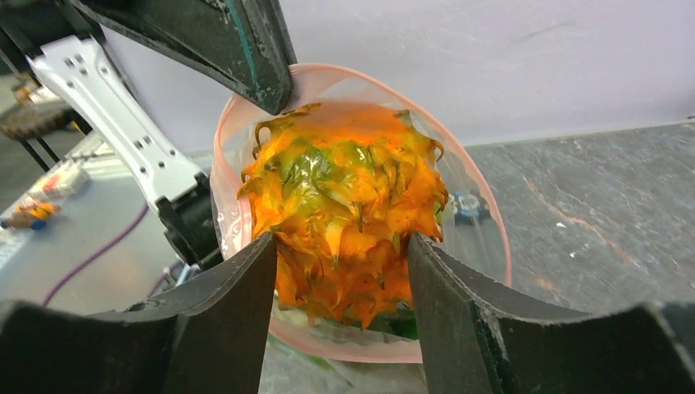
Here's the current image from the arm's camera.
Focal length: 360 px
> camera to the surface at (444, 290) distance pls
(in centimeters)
9.4
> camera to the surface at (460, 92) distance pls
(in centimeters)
61.3
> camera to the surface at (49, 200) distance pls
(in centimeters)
68.7
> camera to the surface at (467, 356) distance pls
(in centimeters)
7.6
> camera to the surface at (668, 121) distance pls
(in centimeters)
57.0
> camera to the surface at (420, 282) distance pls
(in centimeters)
12.2
